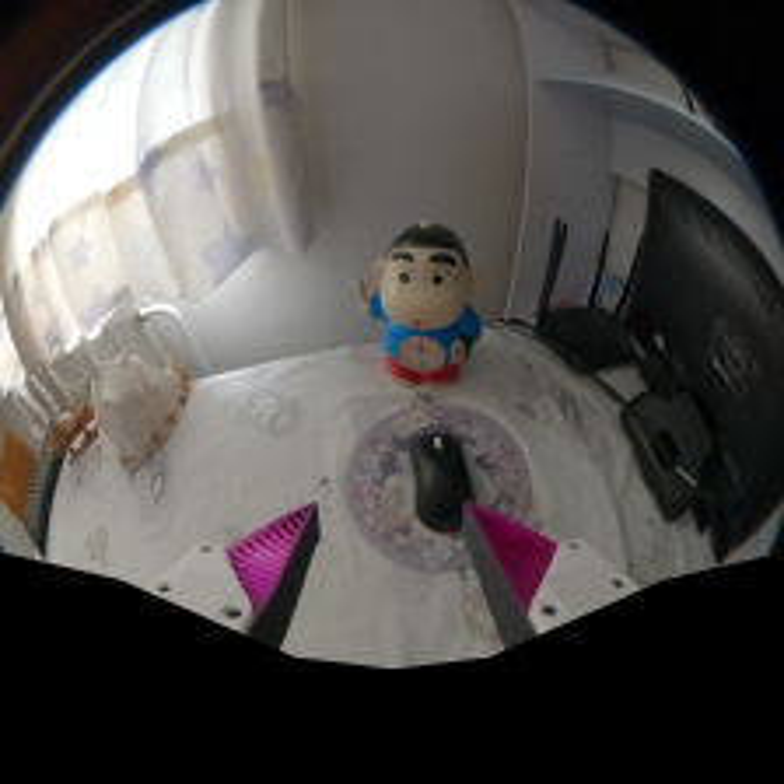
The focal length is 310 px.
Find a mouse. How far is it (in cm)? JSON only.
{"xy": [442, 484], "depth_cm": 31.5}
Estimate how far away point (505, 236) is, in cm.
62.3
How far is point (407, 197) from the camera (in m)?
0.542
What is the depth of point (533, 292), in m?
0.707
